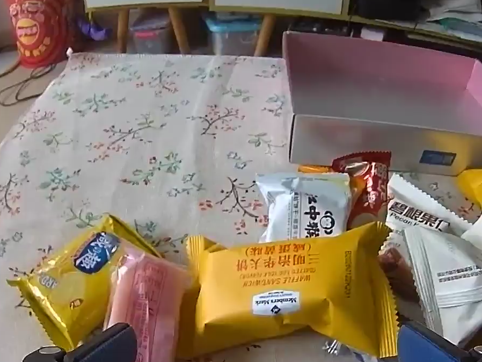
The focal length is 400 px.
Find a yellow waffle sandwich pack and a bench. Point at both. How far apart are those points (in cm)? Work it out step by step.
Yellow waffle sandwich pack: pixel (294, 294), depth ≈ 18.9 cm
Bench: pixel (139, 127), depth ≈ 36.1 cm
Difference across the image ≈ 18.7 cm
Depth difference = 36.1 − 18.9 = 17.2 cm
Straight-line distance = √(difference across the image² + depth difference²) = √(18.7² + 17.2²) = 25.4 cm
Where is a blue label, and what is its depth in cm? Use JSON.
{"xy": [96, 252], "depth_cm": 23.0}
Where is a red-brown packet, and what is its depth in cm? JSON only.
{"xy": [367, 186], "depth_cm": 27.2}
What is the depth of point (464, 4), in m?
0.982
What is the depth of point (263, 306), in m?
0.192
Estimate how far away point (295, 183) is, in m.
0.262
